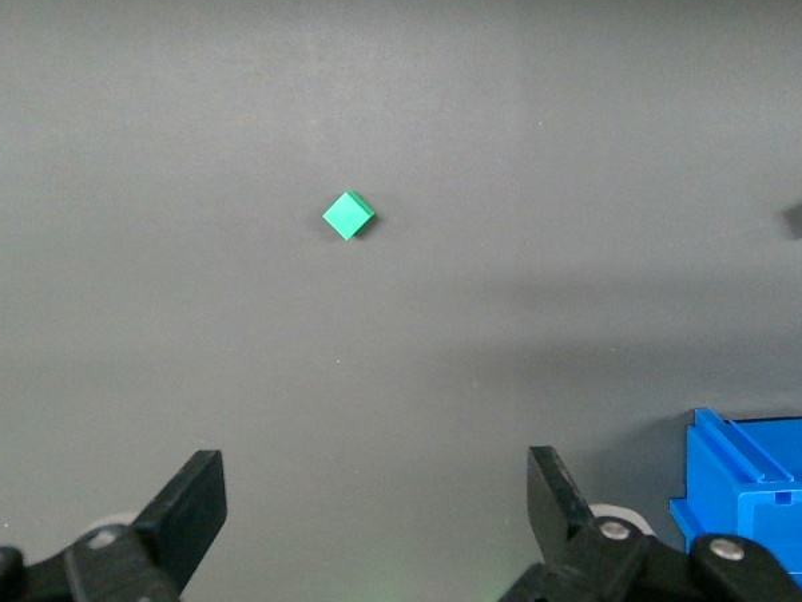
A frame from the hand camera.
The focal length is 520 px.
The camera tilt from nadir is 17°.
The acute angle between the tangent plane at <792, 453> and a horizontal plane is 87°.
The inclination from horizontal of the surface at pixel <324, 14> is 0°.
